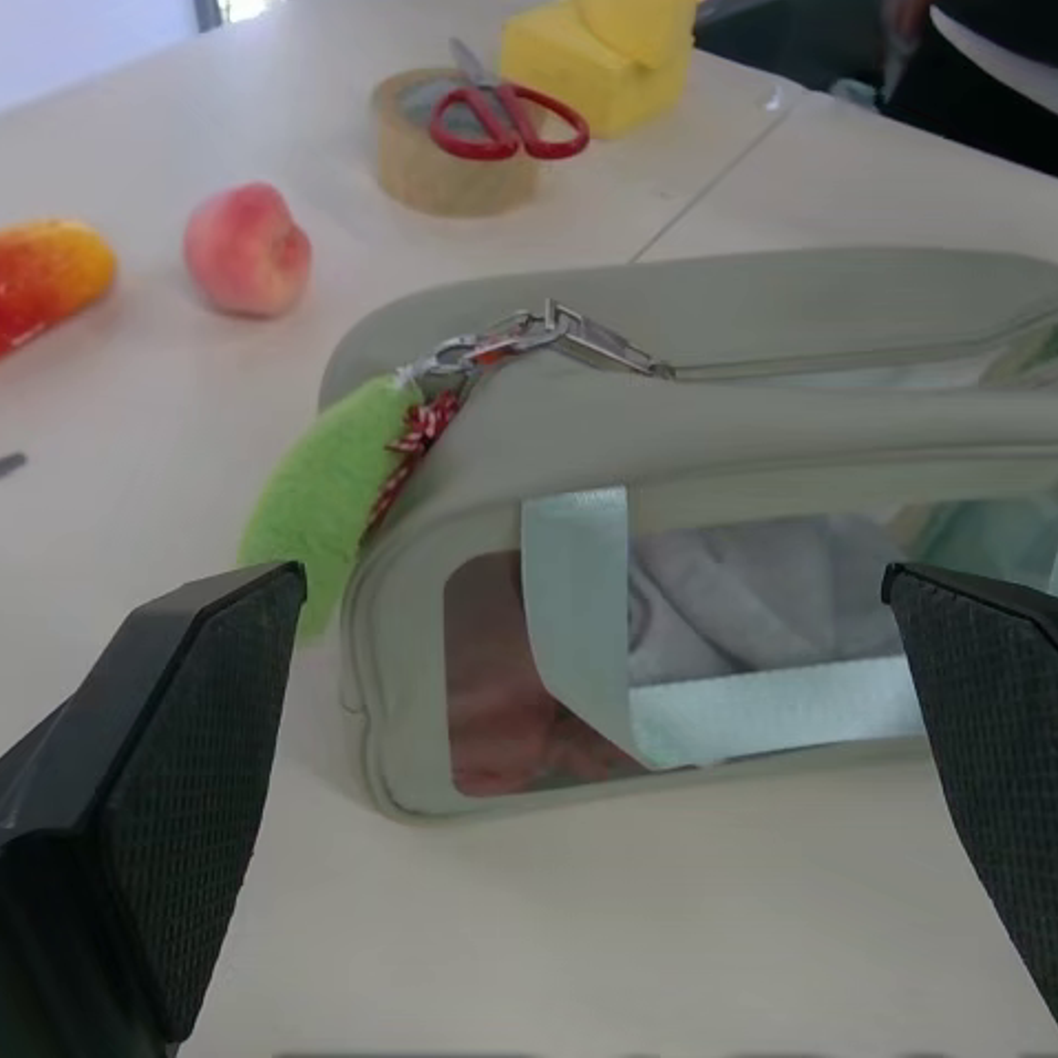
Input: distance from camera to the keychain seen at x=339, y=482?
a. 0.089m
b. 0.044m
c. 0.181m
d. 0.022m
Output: c. 0.181m
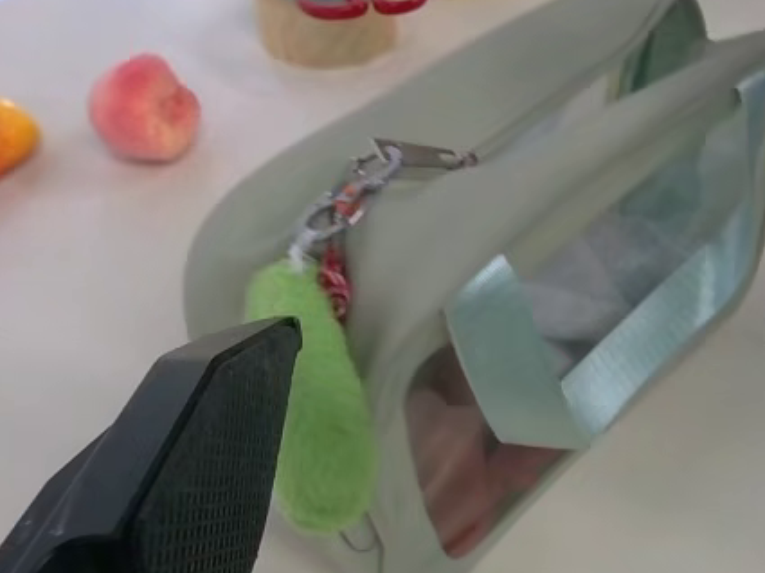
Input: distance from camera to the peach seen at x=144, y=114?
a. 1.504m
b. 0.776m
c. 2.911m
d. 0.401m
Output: d. 0.401m
